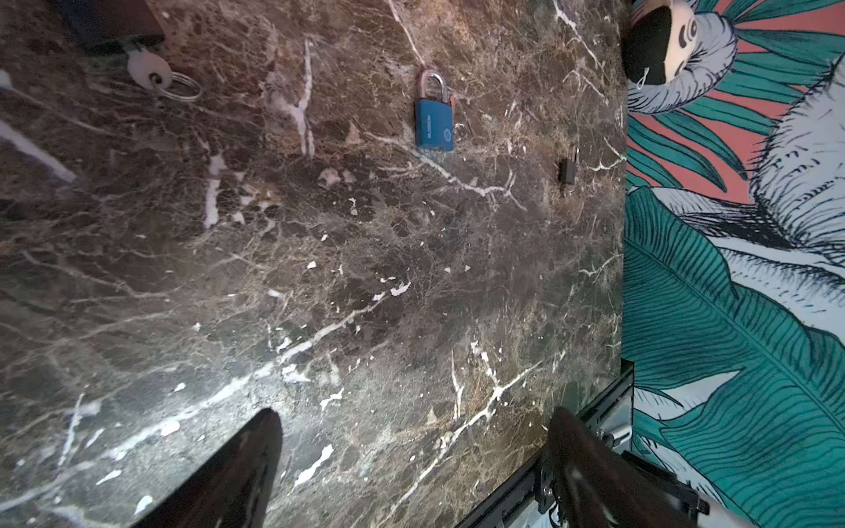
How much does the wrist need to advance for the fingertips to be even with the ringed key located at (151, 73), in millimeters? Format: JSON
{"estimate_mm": 111}
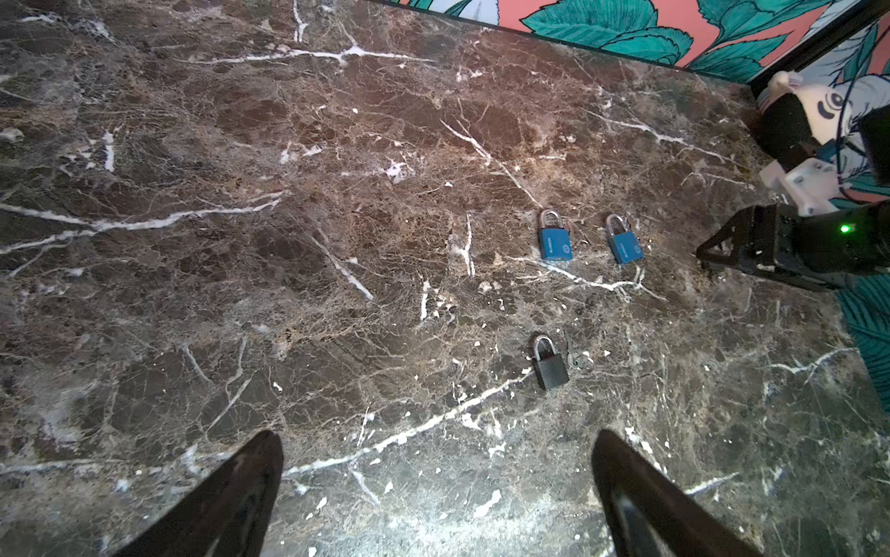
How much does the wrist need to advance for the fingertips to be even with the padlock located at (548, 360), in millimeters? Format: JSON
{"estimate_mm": 192}
